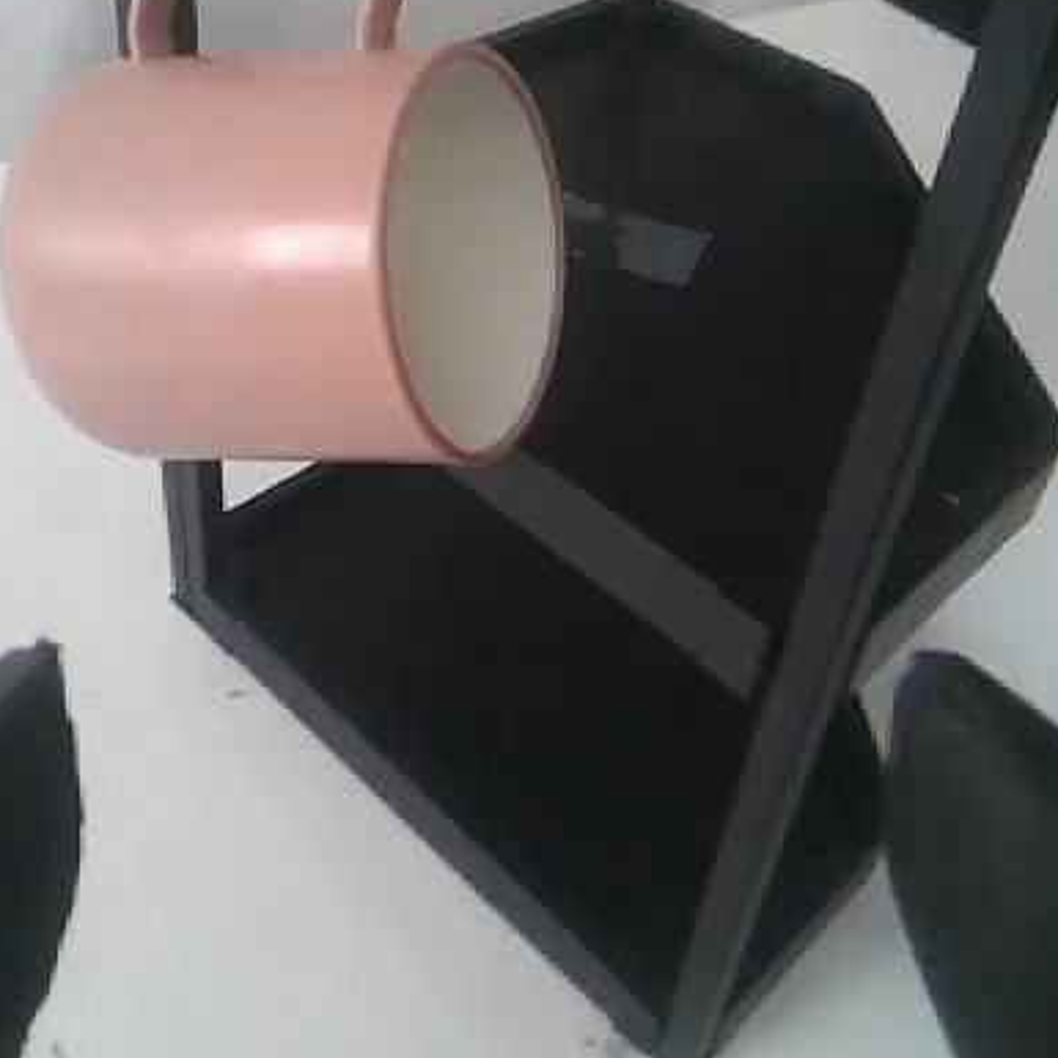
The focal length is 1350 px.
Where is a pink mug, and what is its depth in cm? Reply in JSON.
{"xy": [270, 254], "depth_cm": 23.3}
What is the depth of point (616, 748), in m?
0.435
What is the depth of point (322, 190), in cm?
23.1
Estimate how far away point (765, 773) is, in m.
0.278
